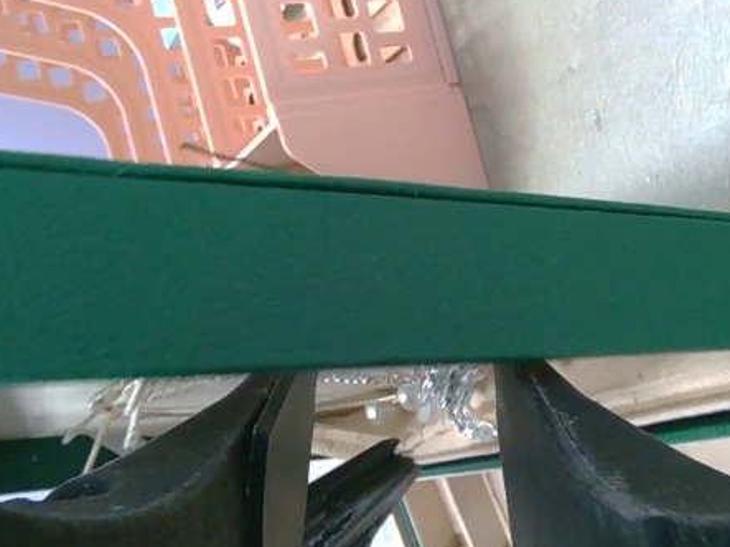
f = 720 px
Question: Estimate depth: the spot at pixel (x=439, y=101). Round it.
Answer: 0.31 m

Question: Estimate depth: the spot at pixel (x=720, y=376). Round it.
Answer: 0.16 m

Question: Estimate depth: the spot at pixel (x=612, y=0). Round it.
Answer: 0.23 m

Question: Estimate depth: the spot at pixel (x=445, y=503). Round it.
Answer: 0.31 m

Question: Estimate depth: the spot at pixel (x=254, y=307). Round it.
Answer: 0.10 m

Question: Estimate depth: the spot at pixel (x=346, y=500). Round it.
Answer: 0.22 m

